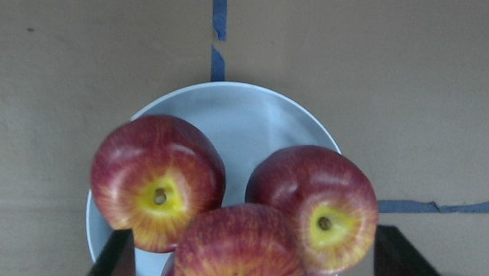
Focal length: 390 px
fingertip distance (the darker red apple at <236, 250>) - 0.8 cm.
